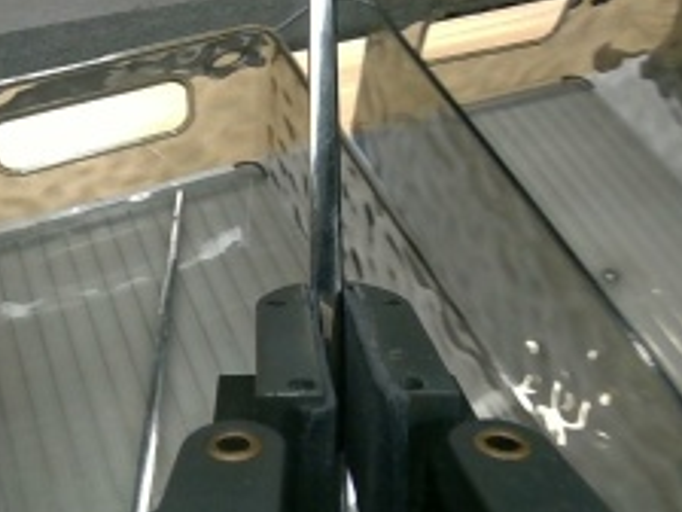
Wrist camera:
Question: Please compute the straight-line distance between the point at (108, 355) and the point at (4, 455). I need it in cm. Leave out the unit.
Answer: 5.2

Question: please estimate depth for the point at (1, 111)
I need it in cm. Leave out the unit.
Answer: 24.1

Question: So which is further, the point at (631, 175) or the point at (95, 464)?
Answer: point at (631, 175)

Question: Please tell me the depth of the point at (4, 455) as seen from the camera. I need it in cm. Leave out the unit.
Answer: 22.3

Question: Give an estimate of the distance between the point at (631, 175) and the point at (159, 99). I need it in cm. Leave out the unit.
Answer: 23.9

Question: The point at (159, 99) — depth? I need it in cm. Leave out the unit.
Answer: 27.6

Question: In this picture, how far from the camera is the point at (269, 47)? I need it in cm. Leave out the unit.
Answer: 26.9

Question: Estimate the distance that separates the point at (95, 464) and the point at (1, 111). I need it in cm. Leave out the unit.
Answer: 13.7

